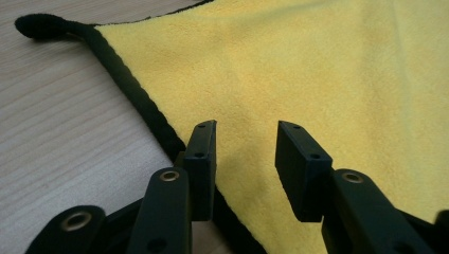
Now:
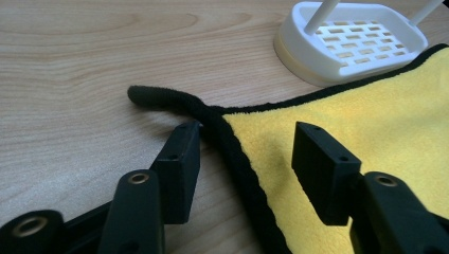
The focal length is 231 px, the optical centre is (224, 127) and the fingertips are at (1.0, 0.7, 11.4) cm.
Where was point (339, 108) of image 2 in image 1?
[217, 11]
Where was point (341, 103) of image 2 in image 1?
[219, 6]
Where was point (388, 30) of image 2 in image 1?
out of view
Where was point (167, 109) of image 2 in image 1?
[60, 38]
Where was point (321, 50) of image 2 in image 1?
out of view
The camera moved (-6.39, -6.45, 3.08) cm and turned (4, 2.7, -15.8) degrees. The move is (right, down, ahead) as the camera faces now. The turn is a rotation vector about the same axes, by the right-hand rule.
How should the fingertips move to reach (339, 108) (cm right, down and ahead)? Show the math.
Match in image 1: (217, 11)
Lens distortion: small
With the camera's turn undone = (217, 11) rotated by (-4, -2.7, 15.8) degrees = (235, 31)
Parallax in x = 235 - 339 = -104 px
Pixels from centre = 235 - 224 = 11 px
Depth = (focal length * move right - pixels from centre * move ahead) / parallax = (231 * (-6.39) - 11 * 3.08) / (-104) = (-1476.09 - 33.88) / (-104) = -1509.97 / (-104) = 14.5 cm
Right of the camera = (x - centre x) * depth / focal length = (339 - 224) * 14.5 / 231 = 7.2 cm
Down from the camera = (y - centre y) * depth / focal length = (108 - 127) * 14.5 / 231 = -1.2 cm
From the fingertips = (right, down, depth) - fingertips = (7.2, -1.2, 14.5) - (1.0, 0.7, 11.4) = (6.2, -1.9, 3.1) cm
Between the fingers? no
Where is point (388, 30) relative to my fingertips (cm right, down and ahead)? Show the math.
Match in image 1: out of view, so can't triangulate
Estimated depth ~ 23.9 cm
Right of the camera ~ 17.1 cm
Down from the camera ~ -10.2 cm
From the fingertips = (right, down, depth) - fingertips = (17.1, -10.2, 23.9) - (1.0, 0.7, 11.4) = (16.1, -10.9, 12.5) cm
Between the fingers? no
